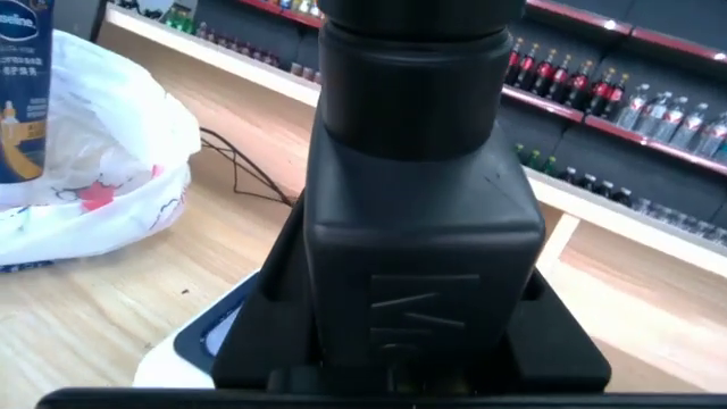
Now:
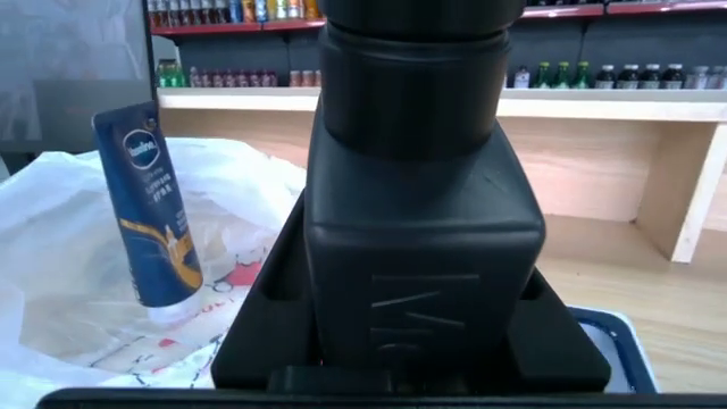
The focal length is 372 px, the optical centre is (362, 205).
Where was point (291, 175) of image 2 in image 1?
[180, 118]
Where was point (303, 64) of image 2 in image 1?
[309, 61]
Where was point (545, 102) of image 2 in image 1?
hidden
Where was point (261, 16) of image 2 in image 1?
[285, 2]
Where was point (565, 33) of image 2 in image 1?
[546, 125]
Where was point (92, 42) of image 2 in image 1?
out of view
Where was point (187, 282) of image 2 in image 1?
[16, 169]
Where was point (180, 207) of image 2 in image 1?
[41, 95]
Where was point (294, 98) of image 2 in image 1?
[227, 58]
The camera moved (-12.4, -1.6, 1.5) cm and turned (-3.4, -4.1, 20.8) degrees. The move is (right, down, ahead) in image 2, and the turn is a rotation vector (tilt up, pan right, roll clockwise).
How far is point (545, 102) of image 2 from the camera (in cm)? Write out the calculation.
In image 1: hidden, so can't triangulate
Depth ≈ 40.7 cm
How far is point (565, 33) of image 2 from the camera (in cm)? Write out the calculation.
In image 1: (546, 125)
Lens distortion: small
Corrected for the turn = (546, 125) rotated by (3.4, 4.1, -20.8) degrees = (536, 30)
Disparity in x = 536 − 565 = -29 px
Pixels from centre = 536 − 362 = 174 px
Depth = (focal length × move right − pixels from centre × move ahead) ÷ disparity = (372 × (-12.4) − 174 × 1.5) ÷ (-29) = (-4612.8 − 261) ÷ (-29) = -4873.8 ÷ (-29) = 168.1 cm
